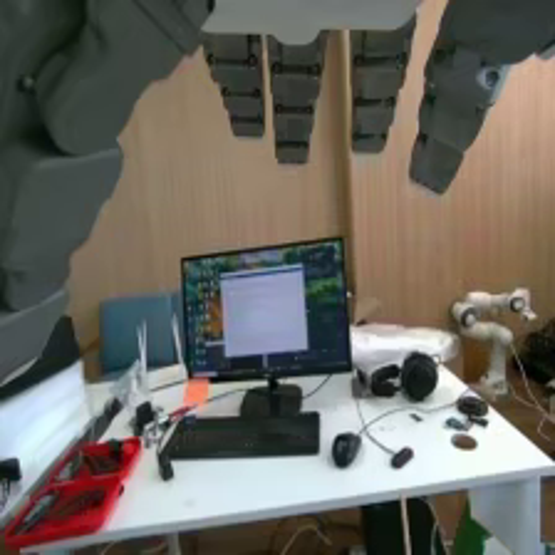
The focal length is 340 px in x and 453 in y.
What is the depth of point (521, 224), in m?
2.797
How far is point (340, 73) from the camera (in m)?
2.766
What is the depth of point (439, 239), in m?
2.675
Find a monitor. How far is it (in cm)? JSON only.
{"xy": [266, 313], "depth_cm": 111.0}
